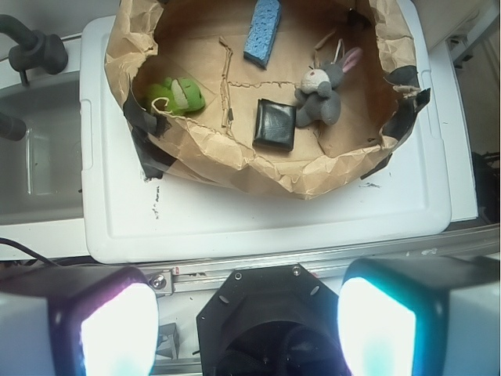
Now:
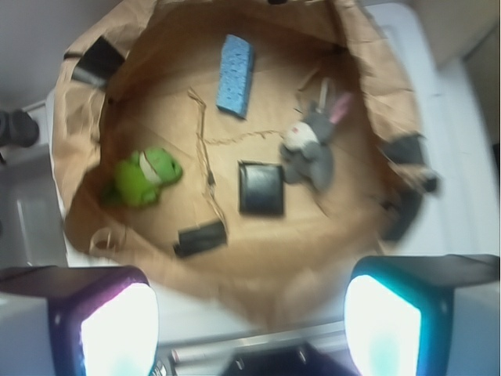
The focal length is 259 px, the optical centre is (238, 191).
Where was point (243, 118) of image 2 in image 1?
[264, 68]
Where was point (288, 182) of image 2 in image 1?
[297, 124]
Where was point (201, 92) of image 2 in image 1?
[230, 41]
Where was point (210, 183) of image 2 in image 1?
[229, 117]
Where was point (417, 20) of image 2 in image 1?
[415, 13]
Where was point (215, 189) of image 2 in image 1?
[233, 123]
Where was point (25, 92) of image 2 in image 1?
[61, 21]
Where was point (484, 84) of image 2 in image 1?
[465, 71]
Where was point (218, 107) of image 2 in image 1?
[244, 55]
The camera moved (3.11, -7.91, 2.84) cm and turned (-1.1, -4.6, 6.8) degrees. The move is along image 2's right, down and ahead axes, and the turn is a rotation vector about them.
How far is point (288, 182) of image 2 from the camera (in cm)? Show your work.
Same point in image 1: (297, 124)
Lens distortion: small
Corrected for the turn = (297, 124) rotated by (1.1, 4.6, -6.8) degrees = (311, 109)
Disparity in y = 109 - 182 = -73 px
Pixels from centre = 109 - 191 = -82 px
Depth = (focal length · move down - pixels from centre · move ahead) / disparity = (259 · (-7.91) - (-82) · 2.84) / (-73) = (-2048.69 - (-232.88)) / (-73) = -1815.81 / (-73) = 24.9 cm
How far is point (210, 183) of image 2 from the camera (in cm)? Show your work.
Same point in image 1: (229, 117)
Lens distortion: small
Corrected for the turn = (229, 117) rotated by (1.1, 4.6, -6.8) degrees = (241, 112)
Disparity in y = 112 - 183 = -71 px
Pixels from centre = 112 - 191 = -79 px
Depth = (focal length · move down - pixels from centre · move ahead) / disparity = (259 · (-7.91) - (-79) · 2.84) / (-71) = (-2048.69 - (-224.36)) / (-71) = -1824.33 / (-71) = 25.7 cm
